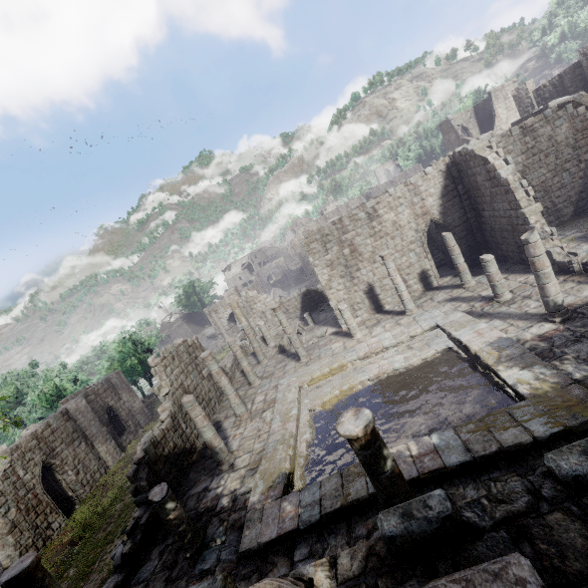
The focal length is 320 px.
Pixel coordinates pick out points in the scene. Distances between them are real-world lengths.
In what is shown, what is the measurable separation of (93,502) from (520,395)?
83.1 ft

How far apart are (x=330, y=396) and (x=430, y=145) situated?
79189mm

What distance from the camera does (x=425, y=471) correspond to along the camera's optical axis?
7640 mm

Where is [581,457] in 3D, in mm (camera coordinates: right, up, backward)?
(1939, -1105, -2084)

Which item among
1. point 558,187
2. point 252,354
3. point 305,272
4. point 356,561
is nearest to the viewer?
point 356,561

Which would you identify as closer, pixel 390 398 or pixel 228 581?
pixel 228 581

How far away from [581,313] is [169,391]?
17662 mm

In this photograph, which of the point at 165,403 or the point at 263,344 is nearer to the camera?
the point at 165,403

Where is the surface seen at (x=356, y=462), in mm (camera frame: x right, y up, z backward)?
(1999, -5392, -10053)

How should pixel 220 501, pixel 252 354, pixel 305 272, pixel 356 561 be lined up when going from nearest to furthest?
pixel 356 561, pixel 220 501, pixel 252 354, pixel 305 272

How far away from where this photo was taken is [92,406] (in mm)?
25914

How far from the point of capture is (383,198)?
20000 millimetres

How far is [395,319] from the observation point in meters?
18.9

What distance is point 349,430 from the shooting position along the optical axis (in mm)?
4665

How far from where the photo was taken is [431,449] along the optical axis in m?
8.19

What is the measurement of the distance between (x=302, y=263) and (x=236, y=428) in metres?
54.8

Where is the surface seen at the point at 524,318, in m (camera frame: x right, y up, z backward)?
(9.01, -0.96, -12.18)

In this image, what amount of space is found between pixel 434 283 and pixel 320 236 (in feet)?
26.6

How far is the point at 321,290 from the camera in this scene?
3120cm

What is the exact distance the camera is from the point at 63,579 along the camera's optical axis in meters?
14.9

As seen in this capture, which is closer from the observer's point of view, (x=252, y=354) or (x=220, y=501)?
(x=220, y=501)

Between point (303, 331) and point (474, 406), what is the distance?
16.6 metres

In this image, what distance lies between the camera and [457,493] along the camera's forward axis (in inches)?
279
